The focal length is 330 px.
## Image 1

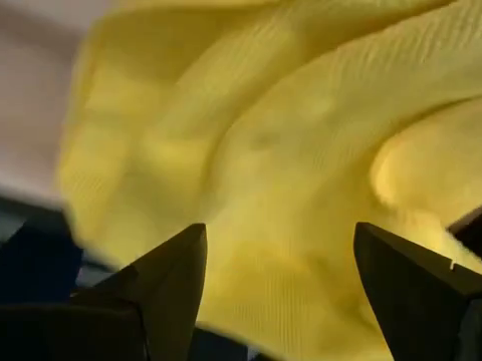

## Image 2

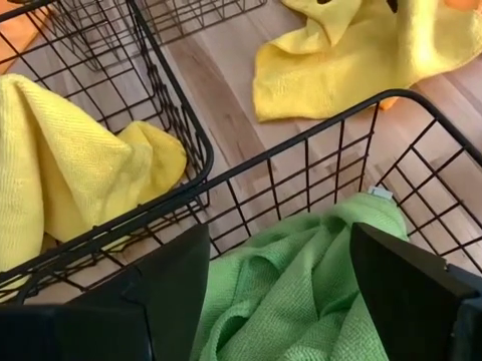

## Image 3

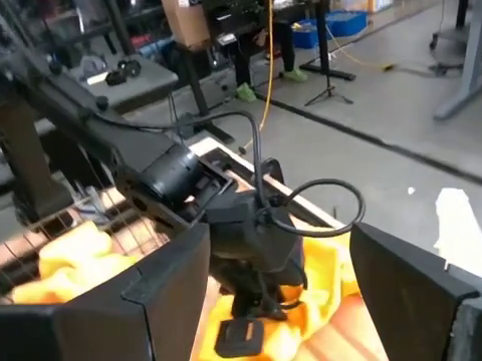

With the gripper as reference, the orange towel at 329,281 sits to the right.
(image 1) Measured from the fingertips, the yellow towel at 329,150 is 5.1 centimetres away.
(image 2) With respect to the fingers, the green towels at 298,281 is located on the right.
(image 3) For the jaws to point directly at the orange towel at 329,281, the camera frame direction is down.
